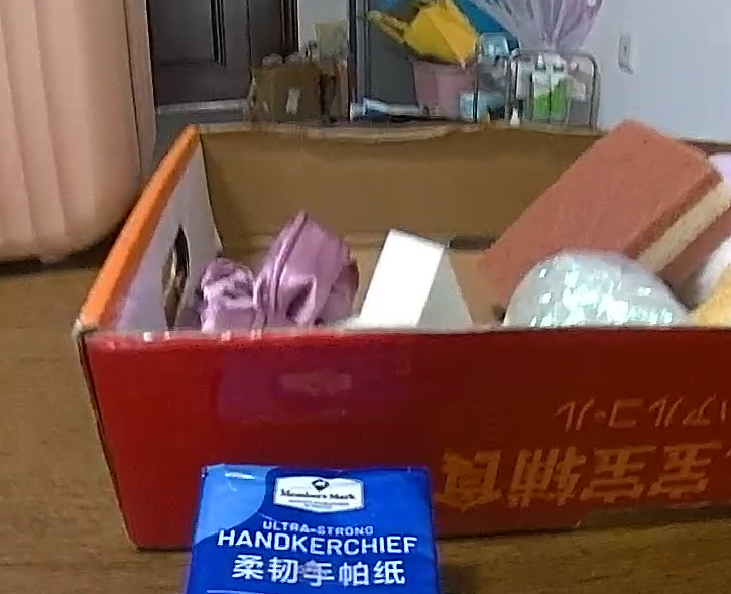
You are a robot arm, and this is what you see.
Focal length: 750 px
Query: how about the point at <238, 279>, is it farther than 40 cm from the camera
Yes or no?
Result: no
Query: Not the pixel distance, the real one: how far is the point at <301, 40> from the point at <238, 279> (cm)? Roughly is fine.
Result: about 452 cm
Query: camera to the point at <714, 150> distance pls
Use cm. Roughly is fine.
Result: about 39 cm
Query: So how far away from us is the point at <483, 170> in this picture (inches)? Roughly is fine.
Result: about 15 in
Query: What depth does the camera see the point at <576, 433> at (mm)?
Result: about 189 mm
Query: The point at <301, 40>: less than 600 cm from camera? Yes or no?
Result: yes
